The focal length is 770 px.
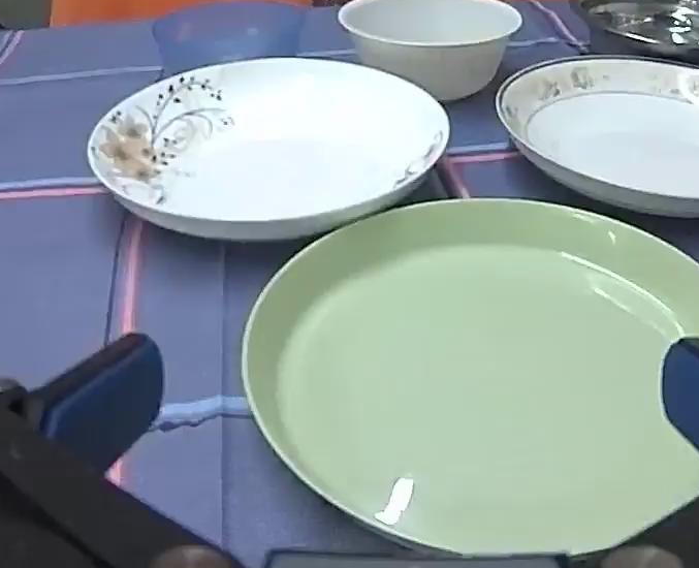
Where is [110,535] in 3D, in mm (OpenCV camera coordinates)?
(-23, 25, 70)

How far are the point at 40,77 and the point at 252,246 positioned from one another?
27.9 centimetres

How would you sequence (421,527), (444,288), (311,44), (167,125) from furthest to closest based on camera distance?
1. (311,44)
2. (167,125)
3. (444,288)
4. (421,527)

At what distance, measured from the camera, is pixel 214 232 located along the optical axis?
1.027 ft

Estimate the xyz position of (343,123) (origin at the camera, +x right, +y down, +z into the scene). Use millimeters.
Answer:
(-4, -89, 424)

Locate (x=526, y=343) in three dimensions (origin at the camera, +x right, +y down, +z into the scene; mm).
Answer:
(66, 23, 287)

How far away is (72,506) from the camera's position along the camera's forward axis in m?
0.074

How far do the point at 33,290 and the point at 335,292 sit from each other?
0.133m

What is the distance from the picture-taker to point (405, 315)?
0.302 metres

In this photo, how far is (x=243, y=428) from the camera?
257mm

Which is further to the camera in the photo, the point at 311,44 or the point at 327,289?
the point at 311,44

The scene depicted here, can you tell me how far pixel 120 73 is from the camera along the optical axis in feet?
1.693

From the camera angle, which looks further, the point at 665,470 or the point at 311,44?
the point at 311,44

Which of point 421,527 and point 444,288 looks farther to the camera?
point 444,288

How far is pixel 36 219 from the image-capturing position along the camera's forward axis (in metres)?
0.363

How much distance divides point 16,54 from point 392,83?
1.096ft

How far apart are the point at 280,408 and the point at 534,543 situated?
96 millimetres

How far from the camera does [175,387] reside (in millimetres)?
272

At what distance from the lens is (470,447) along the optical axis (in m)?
0.248

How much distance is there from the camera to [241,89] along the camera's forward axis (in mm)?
442

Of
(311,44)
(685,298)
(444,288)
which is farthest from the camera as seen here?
(311,44)

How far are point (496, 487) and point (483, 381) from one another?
0.048 metres

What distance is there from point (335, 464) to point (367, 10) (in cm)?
34.6
